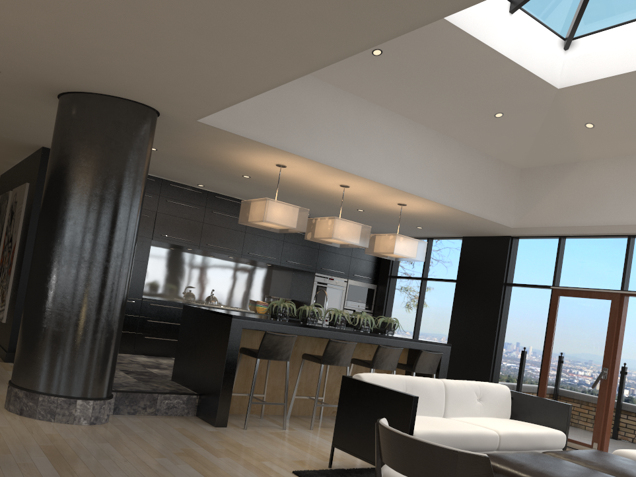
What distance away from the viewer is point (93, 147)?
16.1 ft

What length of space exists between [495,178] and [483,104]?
4.76 feet

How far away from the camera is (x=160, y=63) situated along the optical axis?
410 cm

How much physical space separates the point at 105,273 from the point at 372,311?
6.45 meters

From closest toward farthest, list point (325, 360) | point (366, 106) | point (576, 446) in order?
point (325, 360) → point (366, 106) → point (576, 446)

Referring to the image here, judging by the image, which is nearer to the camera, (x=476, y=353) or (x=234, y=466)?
(x=234, y=466)

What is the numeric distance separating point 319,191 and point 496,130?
2.26 m

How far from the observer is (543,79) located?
617 centimetres

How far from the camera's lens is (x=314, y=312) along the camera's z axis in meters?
6.34

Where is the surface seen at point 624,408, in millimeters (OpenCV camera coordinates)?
(4592, 2545, 8584)

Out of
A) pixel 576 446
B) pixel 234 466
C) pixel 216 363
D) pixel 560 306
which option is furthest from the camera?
pixel 560 306

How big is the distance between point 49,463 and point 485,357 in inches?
252

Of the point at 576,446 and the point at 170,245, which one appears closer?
the point at 576,446

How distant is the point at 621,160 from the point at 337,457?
483cm

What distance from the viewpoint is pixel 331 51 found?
3.50m

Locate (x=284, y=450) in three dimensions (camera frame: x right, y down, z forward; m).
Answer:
(-0.28, 1.82, 4.88)

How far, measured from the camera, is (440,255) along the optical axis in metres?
9.71

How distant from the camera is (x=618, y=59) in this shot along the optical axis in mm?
5829

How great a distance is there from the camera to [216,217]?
879 cm

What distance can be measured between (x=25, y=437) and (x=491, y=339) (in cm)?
637

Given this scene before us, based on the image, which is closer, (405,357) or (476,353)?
(405,357)

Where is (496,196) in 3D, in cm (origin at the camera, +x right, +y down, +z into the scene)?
(234, -54, 776)

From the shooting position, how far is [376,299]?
34.8 feet
